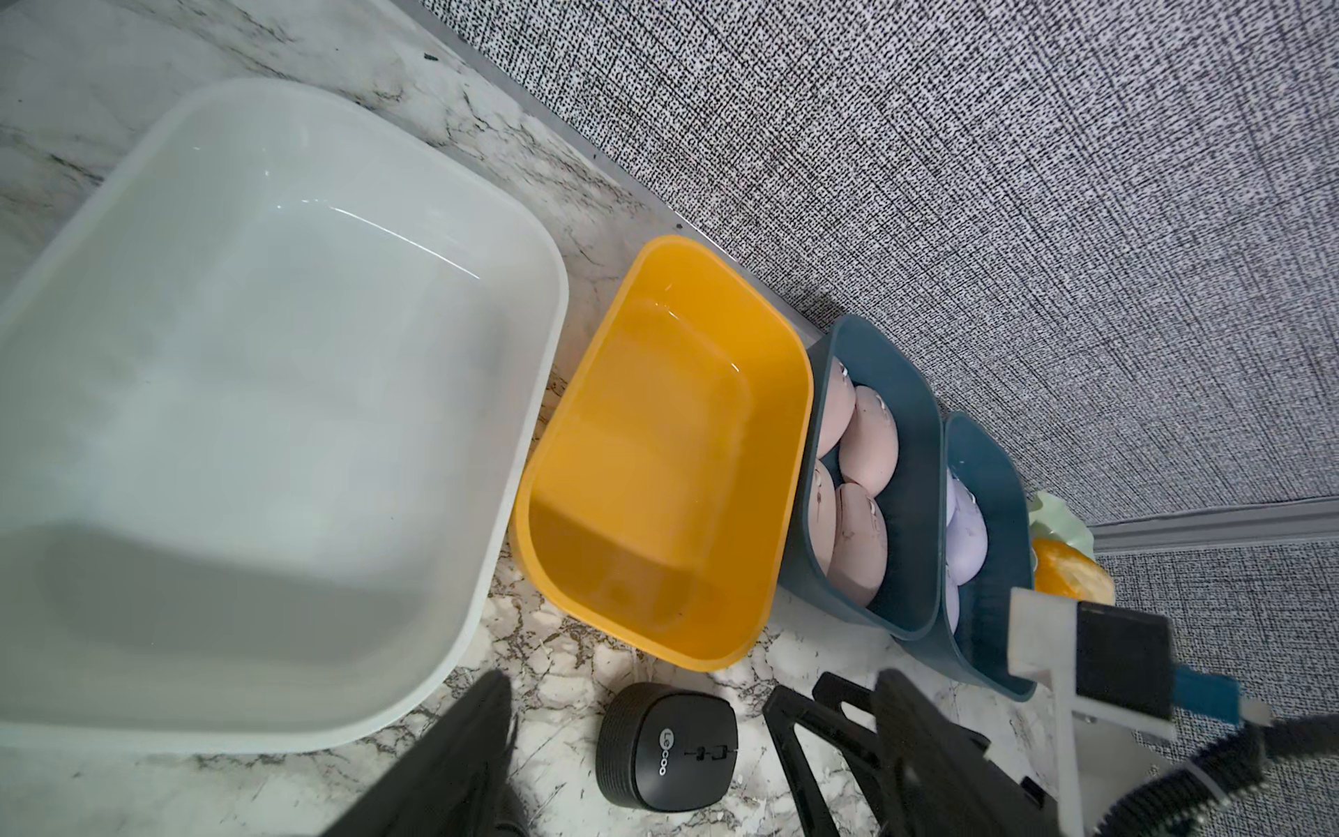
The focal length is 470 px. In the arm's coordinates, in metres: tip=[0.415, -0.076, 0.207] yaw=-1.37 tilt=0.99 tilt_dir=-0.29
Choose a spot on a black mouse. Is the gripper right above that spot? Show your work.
Black mouse: pixel (667, 748)
Where the gripper would land: (469, 644)
Gap right in the picture: about 0.101 m
Gap up in the picture: about -0.051 m
Picture right, in the arm's axes = (cos(yaw), sin(yaw)) = (cos(-1.37), sin(-1.37)) = (0.199, -0.980)
Picture up, in the arm's axes = (-sin(yaw), cos(yaw)) = (0.980, 0.199)
Move = gap right * picture right + gap up * picture up = 0.101 * (0.199, -0.980) + (-0.051) * (0.980, 0.199) = (-0.030, -0.109) m
Goal = tip + move = (0.415, -0.076) + (-0.030, -0.109) = (0.385, -0.185) m
Length of the move = sqrt((-0.030)^2 + (-0.109)^2) = 0.113 m
Lined up (within 0.02 m)? 0.113 >= 0.02, so no
